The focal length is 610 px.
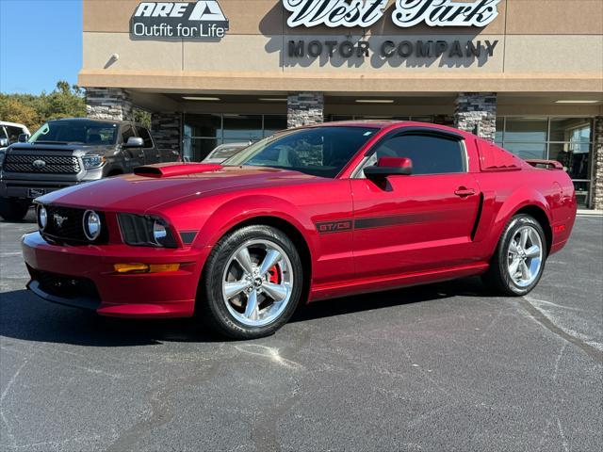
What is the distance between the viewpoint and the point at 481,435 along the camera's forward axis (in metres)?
2.73

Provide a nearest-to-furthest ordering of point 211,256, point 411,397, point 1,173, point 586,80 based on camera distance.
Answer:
1. point 411,397
2. point 211,256
3. point 1,173
4. point 586,80

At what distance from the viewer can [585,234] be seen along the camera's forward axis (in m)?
11.4

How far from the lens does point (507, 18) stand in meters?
16.8

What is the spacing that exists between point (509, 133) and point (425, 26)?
595 centimetres

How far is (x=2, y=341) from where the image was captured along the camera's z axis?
3.93 m

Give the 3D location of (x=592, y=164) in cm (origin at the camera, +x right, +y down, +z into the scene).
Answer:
(976, -207, 2041)

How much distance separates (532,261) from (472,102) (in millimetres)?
12144

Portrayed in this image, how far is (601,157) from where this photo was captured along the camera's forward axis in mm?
20000

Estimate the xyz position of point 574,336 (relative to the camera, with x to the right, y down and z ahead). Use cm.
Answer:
(194, 79, 432)

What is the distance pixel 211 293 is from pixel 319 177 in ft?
3.97

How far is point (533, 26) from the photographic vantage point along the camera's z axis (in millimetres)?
16719

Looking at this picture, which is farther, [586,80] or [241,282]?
[586,80]

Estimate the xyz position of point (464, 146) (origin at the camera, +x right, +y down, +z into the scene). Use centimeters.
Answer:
(143, -69, 530)

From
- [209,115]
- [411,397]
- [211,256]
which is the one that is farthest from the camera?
[209,115]

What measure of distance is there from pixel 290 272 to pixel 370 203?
2.63 feet

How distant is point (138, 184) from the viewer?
4.02 metres

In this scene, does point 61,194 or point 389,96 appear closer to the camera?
point 61,194

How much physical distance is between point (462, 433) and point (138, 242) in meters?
2.09

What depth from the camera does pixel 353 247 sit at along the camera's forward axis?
14.2 feet

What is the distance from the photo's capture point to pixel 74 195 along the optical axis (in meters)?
4.02

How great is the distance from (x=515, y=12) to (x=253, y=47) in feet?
23.9

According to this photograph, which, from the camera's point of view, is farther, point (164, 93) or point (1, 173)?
point (164, 93)
